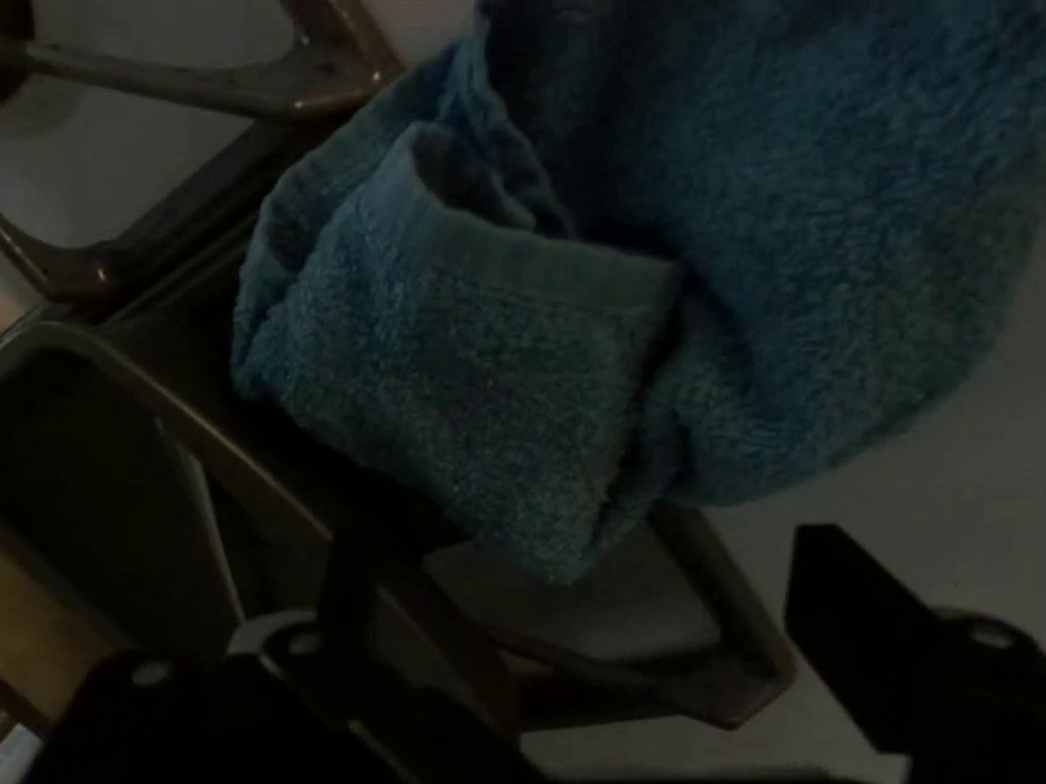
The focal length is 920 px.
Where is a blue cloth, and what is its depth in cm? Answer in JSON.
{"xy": [476, 338], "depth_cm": 21.0}
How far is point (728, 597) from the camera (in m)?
0.303
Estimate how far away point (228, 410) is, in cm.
24.0
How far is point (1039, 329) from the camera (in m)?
0.212
